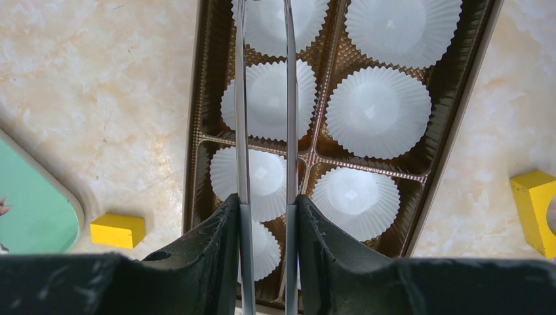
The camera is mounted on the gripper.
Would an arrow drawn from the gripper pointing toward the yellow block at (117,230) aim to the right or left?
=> Left
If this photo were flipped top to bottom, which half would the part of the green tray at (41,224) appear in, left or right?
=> Left
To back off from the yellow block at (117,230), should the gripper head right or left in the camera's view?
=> Right
